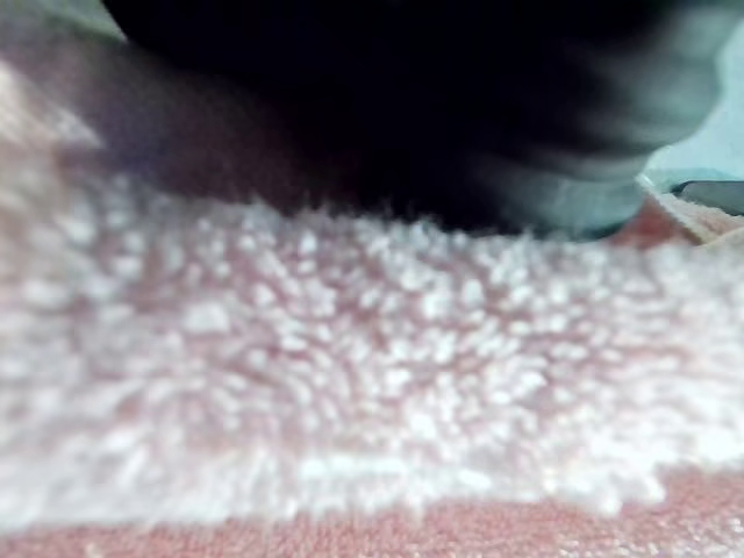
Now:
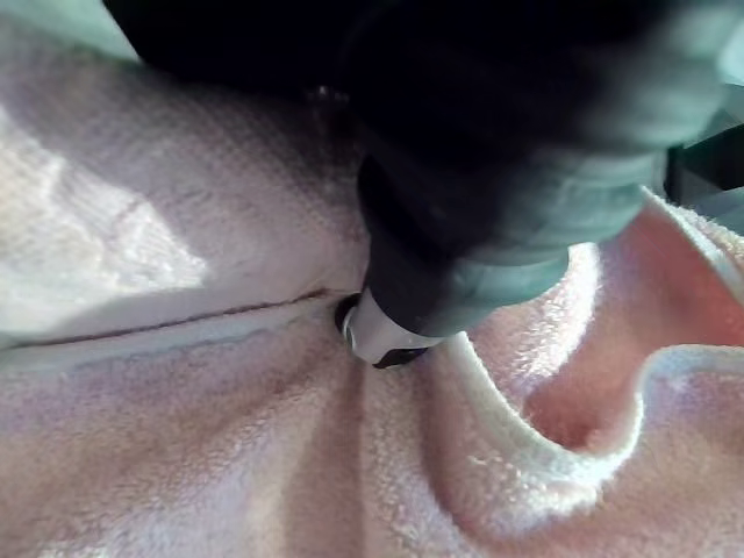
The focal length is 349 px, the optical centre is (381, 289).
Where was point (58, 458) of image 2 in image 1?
out of view
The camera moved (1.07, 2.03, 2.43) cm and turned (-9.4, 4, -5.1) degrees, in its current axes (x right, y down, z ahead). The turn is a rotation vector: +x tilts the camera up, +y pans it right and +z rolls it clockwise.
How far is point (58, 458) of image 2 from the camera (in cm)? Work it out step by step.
Same point in image 1: out of view, so can't triangulate
Depth: about 9.3 cm
